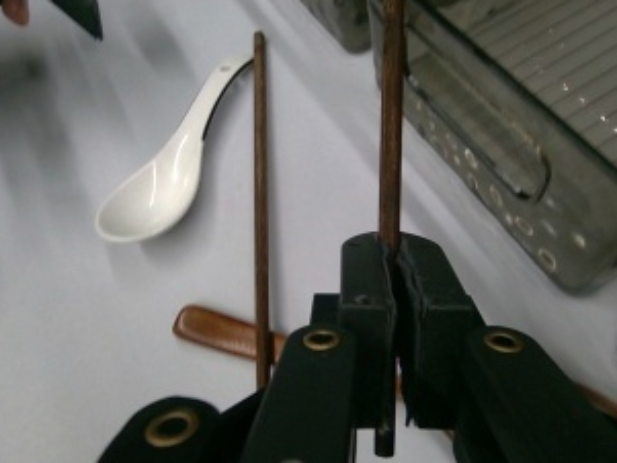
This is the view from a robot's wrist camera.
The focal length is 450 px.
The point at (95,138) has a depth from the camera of 0.27 m.
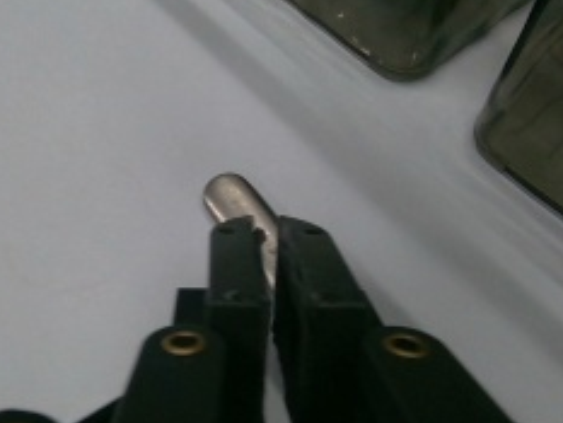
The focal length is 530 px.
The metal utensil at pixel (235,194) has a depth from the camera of 0.13 m.
